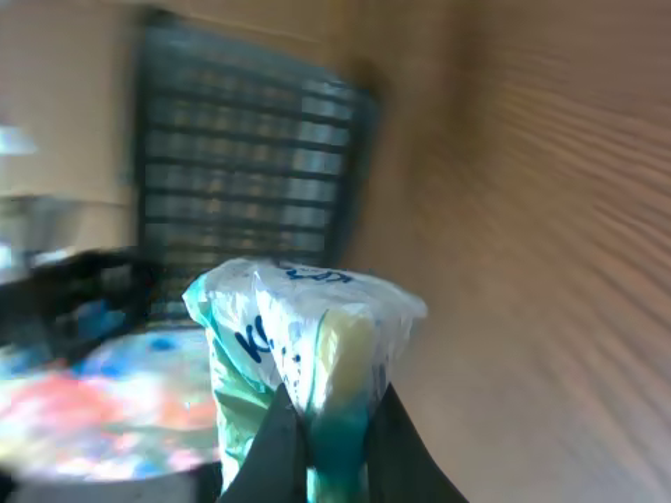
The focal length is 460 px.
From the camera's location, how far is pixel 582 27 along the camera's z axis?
0.244 meters

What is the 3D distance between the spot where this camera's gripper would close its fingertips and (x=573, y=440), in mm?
182

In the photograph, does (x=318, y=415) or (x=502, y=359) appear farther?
(x=502, y=359)

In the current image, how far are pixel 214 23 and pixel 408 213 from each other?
63.5cm

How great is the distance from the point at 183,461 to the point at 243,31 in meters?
1.179

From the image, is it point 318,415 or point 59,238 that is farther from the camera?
point 59,238

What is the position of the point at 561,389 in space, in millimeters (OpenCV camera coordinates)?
(114, 70, 232)

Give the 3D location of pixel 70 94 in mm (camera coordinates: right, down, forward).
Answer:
(-494, -294, 823)

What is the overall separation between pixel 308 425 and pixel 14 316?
1.224 feet

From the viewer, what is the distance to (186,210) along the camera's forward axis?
0.516 meters

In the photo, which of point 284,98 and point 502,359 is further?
point 284,98

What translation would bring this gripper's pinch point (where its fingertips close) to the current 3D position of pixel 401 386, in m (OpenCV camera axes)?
(0.062, 0.085, 0.310)

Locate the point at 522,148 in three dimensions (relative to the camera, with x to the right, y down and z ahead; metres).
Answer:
(0.114, -0.063, 0.281)

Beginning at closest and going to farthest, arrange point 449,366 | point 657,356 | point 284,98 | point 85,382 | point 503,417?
point 657,356 < point 503,417 < point 449,366 < point 284,98 < point 85,382

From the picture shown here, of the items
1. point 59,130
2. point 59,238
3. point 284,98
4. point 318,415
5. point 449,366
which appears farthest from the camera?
point 59,130

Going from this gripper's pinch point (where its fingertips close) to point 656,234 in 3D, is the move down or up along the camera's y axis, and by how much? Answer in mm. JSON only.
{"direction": "up", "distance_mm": 42}

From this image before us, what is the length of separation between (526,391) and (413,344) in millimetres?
142

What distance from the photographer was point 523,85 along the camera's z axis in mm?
286

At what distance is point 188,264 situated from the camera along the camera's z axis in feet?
1.805

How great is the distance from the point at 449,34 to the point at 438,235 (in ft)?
0.572

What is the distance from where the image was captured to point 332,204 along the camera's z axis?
0.569m

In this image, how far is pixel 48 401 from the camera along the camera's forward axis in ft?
3.725

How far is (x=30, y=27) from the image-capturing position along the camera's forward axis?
2.552ft

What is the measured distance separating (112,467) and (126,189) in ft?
3.689

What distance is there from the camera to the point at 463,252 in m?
0.332

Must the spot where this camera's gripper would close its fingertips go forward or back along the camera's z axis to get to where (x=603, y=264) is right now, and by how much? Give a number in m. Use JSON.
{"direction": "forward", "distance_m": 0.121}

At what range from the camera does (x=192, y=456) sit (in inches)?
52.22
